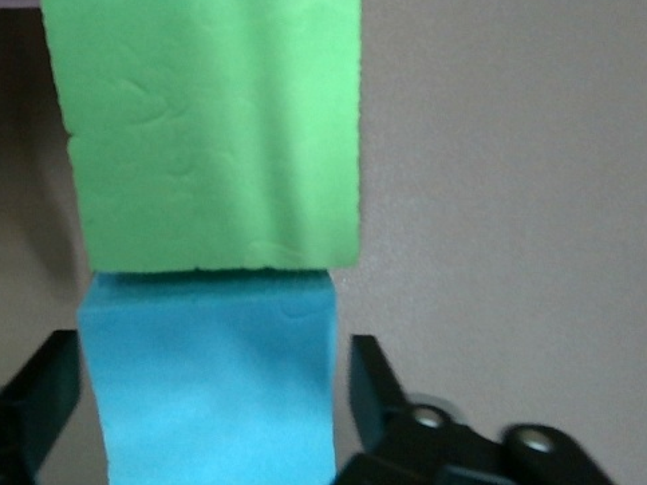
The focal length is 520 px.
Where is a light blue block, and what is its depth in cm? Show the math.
Location: (206, 381)
Opposite edges: (90, 378), (332, 378)
Size in pixels = 332 - 90 = 242 px
Real size ≈ 5.6 cm
Depth = focal length × real size / size in pixels = 520 × 5.6 / 242 = 12.0 cm
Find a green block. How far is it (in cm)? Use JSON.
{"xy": [219, 125], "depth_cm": 10.2}
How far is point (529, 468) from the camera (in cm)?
9.3
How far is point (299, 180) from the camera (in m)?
0.105
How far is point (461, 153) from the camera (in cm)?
16.9
